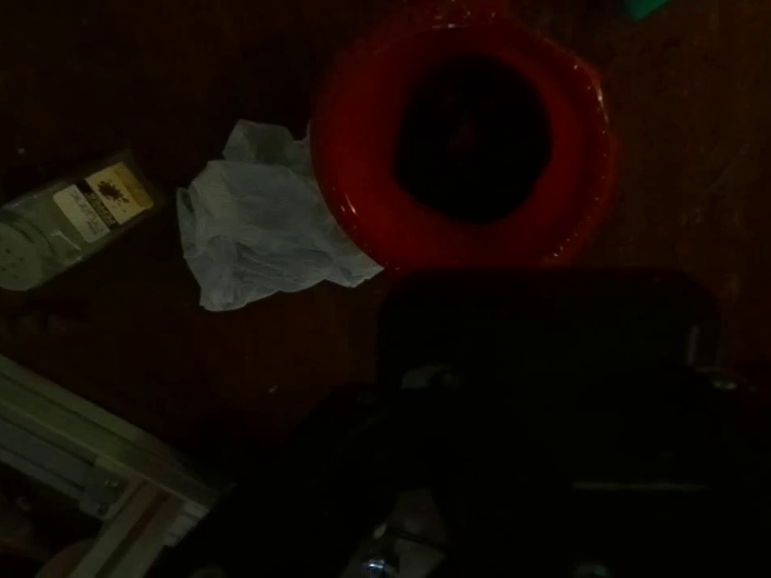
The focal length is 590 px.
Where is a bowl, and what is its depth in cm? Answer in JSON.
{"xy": [361, 160], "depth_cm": 31.2}
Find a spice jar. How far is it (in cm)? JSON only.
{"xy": [68, 220], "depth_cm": 31.6}
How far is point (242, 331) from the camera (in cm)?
44.0
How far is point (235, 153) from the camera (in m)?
0.35
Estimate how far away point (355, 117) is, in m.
0.30
